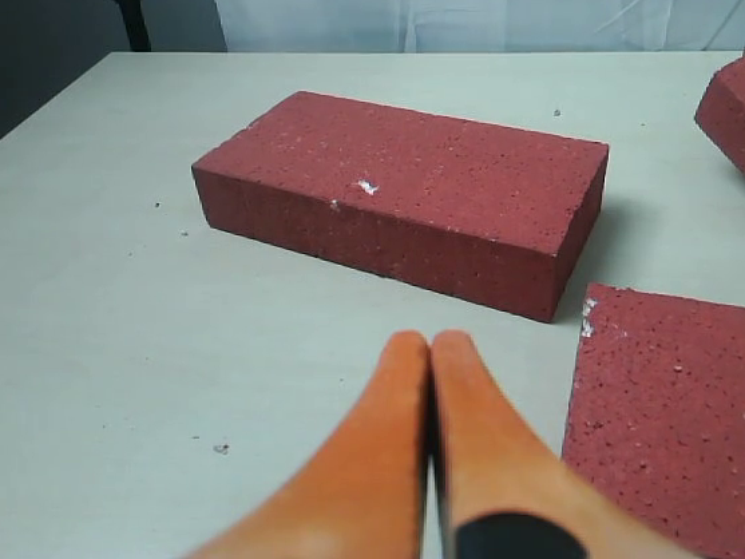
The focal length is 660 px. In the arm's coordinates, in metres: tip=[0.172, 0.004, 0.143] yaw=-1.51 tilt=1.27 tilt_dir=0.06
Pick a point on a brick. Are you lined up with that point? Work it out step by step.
Brick: pixel (479, 211)
Going straight down, the gripper lands: below the image
Offset right in the image ≈ 0.029 m
Offset up in the image ≈ 0.212 m
Image right, in the arm's axes = (cos(yaw), sin(yaw)) = (cos(-1.51), sin(-1.51)) = (0.061, -0.998)
Image up, in the arm's axes = (-sin(yaw), cos(yaw)) = (0.998, 0.061)
Move = offset right * image right + offset up * image up = 0.029 * (0.061, -0.998) + 0.212 * (0.998, 0.061) = (0.213, -0.016) m
Goal = tip + move = (0.172, 0.004) + (0.213, -0.016) = (0.385, -0.012) m
Length of the move = sqrt(0.213^2 + (-0.016)^2) = 0.214 m
Lined up (within 0.02 m)? 0.214 >= 0.02, so no
